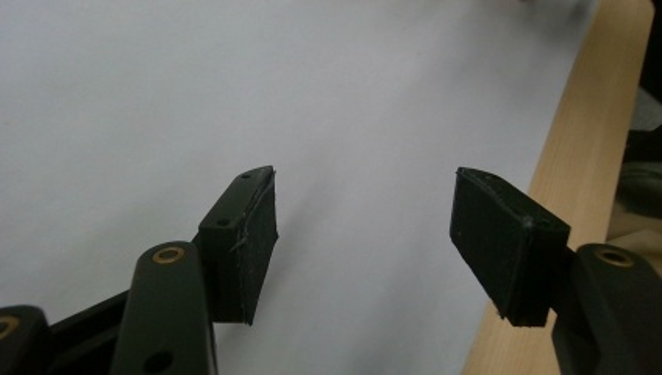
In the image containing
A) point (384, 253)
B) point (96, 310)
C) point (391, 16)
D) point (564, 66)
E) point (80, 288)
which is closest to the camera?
point (96, 310)

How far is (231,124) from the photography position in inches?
6.38

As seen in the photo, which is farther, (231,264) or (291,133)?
(291,133)

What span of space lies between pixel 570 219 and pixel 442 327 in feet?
0.411

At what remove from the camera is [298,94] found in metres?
0.177

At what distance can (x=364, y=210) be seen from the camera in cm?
16.4

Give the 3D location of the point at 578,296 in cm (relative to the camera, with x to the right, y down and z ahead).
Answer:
(4.9, 2.1, 6.5)

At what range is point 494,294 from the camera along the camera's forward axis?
0.276 ft

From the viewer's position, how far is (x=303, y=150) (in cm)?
16.7

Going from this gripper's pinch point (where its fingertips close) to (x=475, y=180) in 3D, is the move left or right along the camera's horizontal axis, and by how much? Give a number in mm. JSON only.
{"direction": "right", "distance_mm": 30}

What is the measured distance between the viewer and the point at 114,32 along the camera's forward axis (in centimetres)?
16.3

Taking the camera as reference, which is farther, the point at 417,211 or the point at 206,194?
the point at 417,211

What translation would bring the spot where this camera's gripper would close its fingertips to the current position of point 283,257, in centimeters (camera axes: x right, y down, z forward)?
(-3.1, 2.4, 3.5)

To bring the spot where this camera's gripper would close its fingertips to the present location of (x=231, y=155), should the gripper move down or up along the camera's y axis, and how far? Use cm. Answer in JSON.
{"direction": "up", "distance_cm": 2.1}

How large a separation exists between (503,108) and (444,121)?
0.046 m

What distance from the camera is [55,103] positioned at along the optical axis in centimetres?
14.5

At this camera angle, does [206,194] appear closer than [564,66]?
Yes

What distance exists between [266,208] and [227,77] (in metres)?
0.102

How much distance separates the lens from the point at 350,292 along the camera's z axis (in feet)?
0.491

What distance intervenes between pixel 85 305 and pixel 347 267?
0.338 ft

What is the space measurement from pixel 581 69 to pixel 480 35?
0.345ft

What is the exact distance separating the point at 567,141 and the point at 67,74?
0.977ft

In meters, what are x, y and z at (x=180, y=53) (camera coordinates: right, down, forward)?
(-0.074, -0.066, 0.168)

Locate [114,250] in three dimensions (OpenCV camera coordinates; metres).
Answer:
(-0.085, 0.025, 0.132)

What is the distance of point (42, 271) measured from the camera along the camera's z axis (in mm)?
124

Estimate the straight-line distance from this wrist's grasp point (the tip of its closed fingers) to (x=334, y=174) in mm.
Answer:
56

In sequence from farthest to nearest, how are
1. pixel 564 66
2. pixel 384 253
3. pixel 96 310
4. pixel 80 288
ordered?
pixel 564 66
pixel 384 253
pixel 80 288
pixel 96 310
